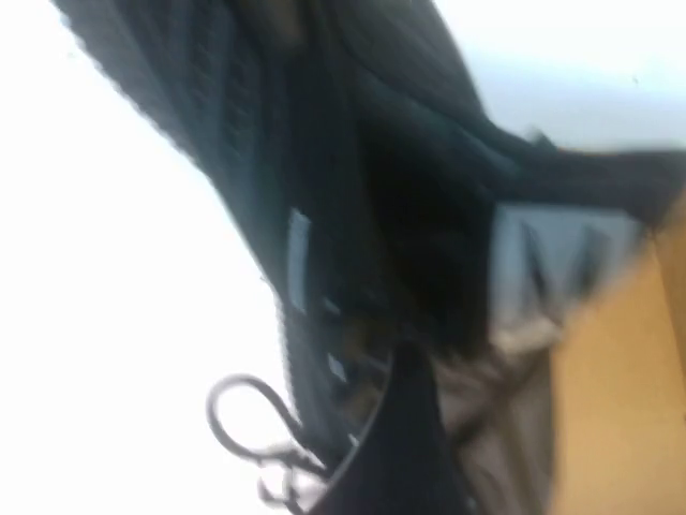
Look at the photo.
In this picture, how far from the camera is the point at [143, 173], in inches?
~17.2 in
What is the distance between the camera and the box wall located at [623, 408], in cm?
~46.3 cm
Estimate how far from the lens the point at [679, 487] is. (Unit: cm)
~45.6 cm
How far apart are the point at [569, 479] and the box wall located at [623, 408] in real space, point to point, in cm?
~6.7 cm
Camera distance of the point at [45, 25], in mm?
~449 mm
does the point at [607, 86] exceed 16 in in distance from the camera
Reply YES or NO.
YES
